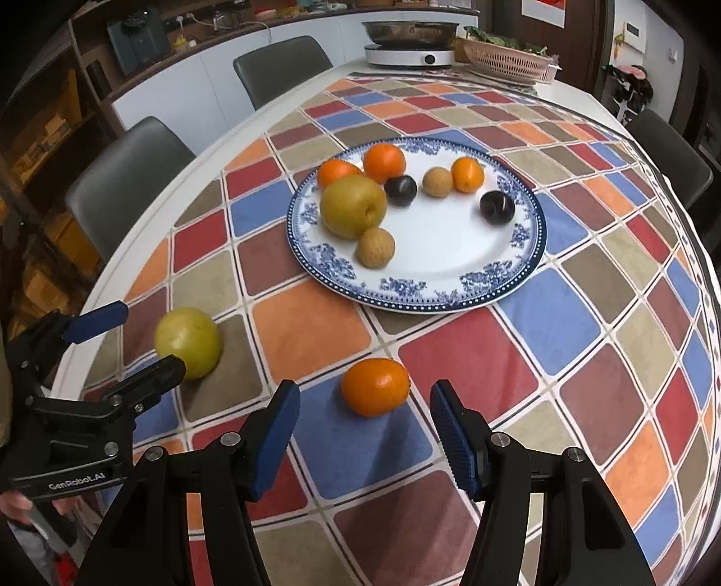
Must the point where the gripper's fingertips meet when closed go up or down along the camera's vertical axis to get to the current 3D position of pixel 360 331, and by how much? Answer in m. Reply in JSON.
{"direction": "up", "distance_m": 0.023}

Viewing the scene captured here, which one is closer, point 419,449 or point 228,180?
point 419,449

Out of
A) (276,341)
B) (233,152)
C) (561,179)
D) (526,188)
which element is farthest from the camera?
(233,152)

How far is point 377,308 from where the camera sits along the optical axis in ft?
0.598

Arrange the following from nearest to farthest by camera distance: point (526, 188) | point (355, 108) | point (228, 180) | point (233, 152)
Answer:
point (526, 188), point (228, 180), point (233, 152), point (355, 108)

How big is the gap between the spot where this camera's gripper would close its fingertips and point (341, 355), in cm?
4.4

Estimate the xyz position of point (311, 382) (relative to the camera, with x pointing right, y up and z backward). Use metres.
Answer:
(-0.033, -0.043, -0.163)

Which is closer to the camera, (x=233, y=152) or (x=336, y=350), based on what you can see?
(x=336, y=350)

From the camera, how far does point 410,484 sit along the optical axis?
0.128 meters

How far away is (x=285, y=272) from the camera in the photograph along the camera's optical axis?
0.207 metres

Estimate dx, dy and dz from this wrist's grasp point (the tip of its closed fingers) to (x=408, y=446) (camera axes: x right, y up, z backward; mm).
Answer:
(23, -38, -10)

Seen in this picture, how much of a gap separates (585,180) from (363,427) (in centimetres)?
37.0

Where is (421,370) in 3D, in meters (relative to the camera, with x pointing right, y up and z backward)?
(0.033, -0.035, -0.159)

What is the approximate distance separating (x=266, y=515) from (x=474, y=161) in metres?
0.311

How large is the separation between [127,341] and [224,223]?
0.158m

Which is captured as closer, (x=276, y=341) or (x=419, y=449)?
(x=419, y=449)

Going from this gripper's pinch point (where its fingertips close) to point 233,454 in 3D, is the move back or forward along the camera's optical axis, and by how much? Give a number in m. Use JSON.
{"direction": "back", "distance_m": 0.060}

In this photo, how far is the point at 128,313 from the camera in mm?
156

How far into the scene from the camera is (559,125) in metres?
0.319

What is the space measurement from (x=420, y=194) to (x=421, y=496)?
23.1cm

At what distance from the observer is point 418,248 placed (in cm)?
19.9

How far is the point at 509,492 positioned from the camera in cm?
5.4

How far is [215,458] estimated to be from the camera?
6.5cm

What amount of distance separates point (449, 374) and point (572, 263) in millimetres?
148

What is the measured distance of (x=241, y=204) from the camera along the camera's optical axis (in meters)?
0.263

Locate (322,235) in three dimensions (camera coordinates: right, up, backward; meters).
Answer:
(-0.033, 0.059, -0.209)

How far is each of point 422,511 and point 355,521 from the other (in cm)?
3.7
